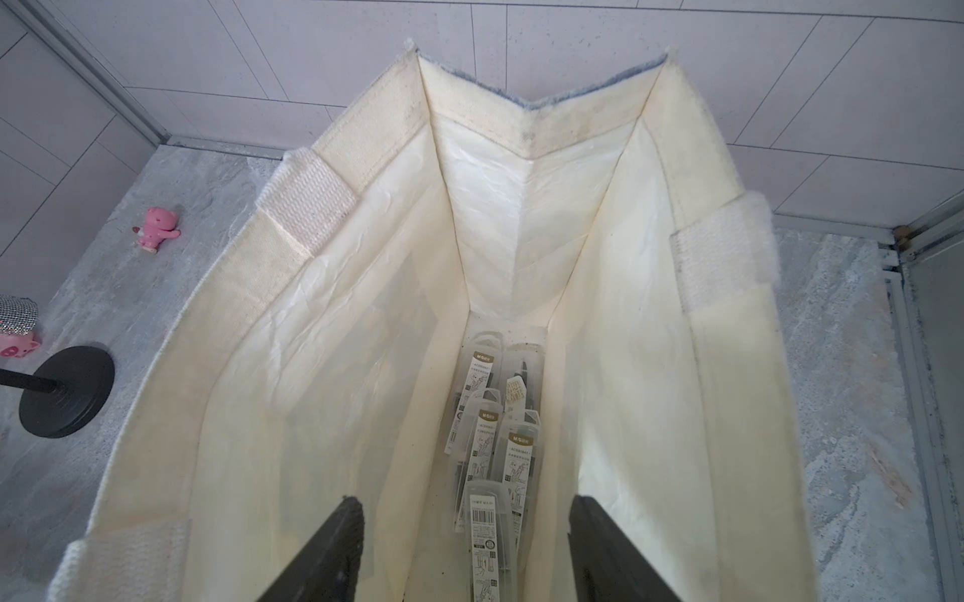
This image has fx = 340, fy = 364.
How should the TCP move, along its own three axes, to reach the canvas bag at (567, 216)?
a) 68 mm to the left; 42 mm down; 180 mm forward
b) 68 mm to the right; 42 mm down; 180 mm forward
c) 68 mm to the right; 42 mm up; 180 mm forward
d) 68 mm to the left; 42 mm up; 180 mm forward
c) 68 mm to the right; 42 mm up; 180 mm forward
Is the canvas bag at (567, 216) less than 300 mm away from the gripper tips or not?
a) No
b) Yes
b) Yes
